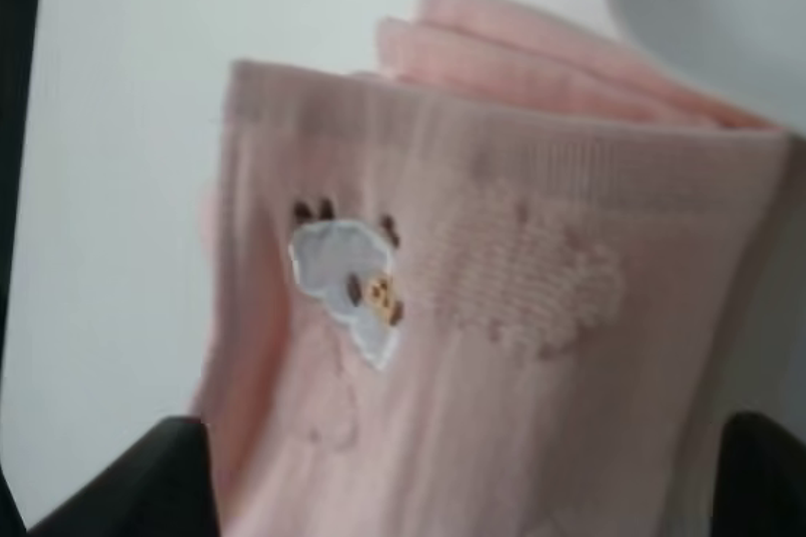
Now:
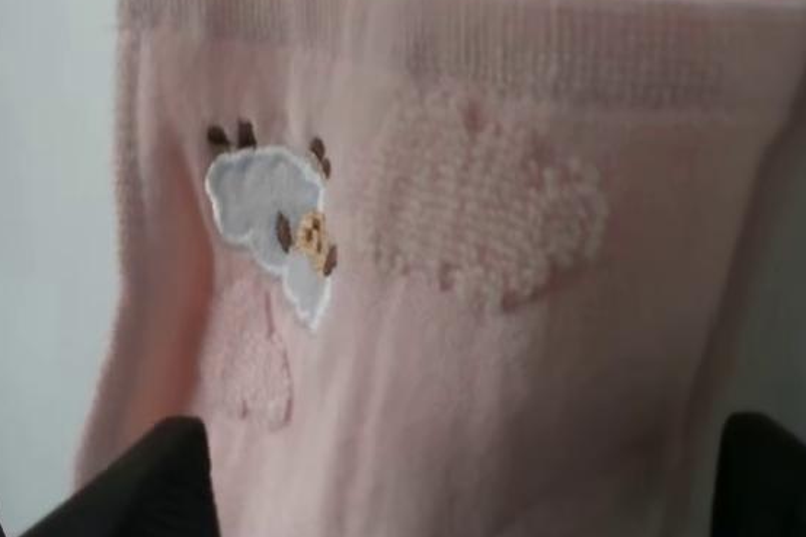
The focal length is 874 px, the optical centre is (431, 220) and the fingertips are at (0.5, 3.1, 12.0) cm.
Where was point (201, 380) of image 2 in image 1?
[275, 409]
